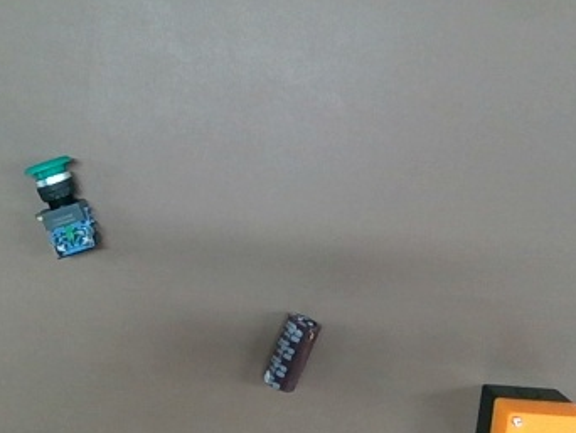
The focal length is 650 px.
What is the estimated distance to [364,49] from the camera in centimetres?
54.3

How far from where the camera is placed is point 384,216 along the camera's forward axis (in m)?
0.56

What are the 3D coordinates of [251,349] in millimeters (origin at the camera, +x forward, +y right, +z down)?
(570, -32, 117)

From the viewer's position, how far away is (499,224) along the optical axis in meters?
0.57

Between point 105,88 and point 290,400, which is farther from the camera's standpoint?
point 290,400

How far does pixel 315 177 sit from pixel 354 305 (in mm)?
117

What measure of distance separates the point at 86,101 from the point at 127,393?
25.5 cm

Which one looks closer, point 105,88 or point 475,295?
point 105,88

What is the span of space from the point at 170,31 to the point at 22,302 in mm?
263

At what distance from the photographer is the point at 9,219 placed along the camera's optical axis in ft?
1.79

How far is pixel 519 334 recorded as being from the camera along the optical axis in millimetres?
581

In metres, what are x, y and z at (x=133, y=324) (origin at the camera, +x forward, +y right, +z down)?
(0.562, -0.135, 0.094)

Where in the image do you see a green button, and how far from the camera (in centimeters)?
(61, 206), 52.4 centimeters

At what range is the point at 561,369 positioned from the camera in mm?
587

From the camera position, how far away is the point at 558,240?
57.3 cm

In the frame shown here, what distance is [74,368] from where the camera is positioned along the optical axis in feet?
1.85

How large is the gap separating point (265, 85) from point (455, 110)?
0.16 metres
